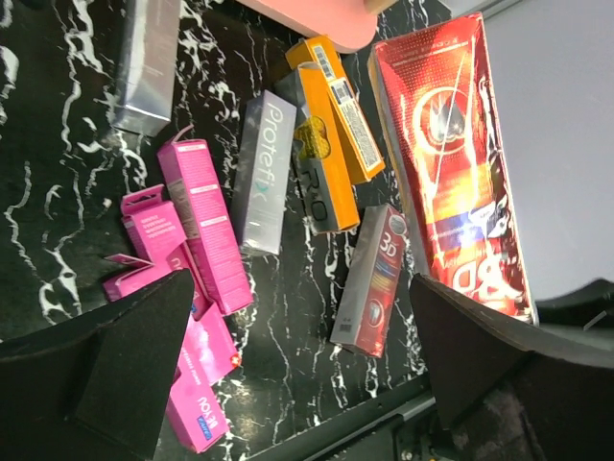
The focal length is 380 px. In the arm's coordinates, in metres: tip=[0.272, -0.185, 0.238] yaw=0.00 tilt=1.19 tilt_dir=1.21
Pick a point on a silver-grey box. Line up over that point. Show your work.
Silver-grey box: pixel (261, 182)
Where the gripper would land: (128, 291)
Error right in the image ~ 0.104 m
Error up in the image ~ 0.111 m
Image right, in the arm's axes = (cos(yaw), sin(yaw)) = (cos(0.00), sin(0.00)) = (1.000, 0.000)
Image up, in the arm's axes = (-sin(yaw), cos(yaw)) = (0.000, 1.000)
Move = error right * image right + error up * image up = 0.104 * (1.000, 0.000) + 0.111 * (0.000, 1.000) = (0.104, 0.111) m
Goal = tip + move = (0.272, -0.185) + (0.104, 0.111) = (0.376, -0.074) m
Length of the move = sqrt(0.104**2 + 0.111**2) = 0.152 m
Lined up before moving (within 0.02 m)? 0.152 >= 0.02, so no
